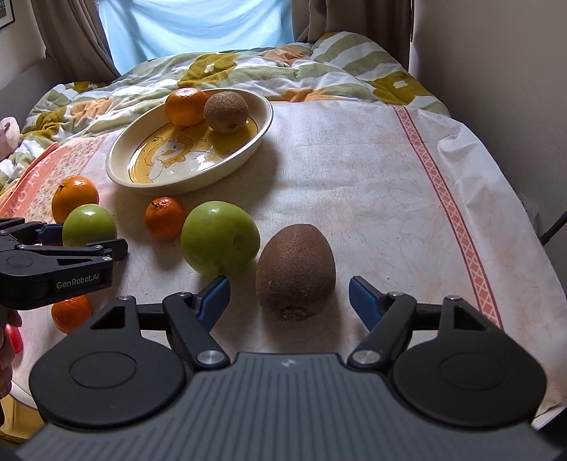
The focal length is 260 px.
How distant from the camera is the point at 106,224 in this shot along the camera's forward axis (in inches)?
7.40

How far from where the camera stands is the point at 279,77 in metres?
0.764

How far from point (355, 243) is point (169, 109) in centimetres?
27.3

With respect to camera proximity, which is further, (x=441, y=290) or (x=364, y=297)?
(x=441, y=290)

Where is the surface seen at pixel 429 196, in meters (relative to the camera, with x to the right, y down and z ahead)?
(0.135, -0.020, 0.226)

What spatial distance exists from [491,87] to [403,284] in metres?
0.862

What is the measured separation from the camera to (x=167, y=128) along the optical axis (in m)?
0.327

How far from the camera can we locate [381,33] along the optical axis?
41.44 inches

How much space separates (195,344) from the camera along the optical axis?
6.3 centimetres

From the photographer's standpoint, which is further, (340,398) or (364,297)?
(364,297)

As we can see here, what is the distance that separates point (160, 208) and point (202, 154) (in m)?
0.104

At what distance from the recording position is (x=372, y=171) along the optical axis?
0.251 meters

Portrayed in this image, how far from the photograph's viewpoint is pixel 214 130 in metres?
0.308

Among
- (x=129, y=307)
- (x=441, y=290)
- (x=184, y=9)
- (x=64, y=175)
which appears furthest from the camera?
(x=184, y=9)

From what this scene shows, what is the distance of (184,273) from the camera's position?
0.192 metres

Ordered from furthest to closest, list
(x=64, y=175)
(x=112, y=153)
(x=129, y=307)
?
(x=64, y=175) → (x=112, y=153) → (x=129, y=307)

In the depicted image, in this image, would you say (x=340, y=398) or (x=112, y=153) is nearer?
(x=340, y=398)

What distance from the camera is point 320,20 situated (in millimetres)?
951

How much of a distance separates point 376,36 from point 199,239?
1.408 metres

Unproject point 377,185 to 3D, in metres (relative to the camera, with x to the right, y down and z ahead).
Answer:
(0.085, -0.030, 0.238)

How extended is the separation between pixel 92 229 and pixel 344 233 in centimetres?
21.0

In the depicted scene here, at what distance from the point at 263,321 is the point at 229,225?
0.067 m

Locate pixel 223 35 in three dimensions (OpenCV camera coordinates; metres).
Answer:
(-0.369, -1.049, 1.229)
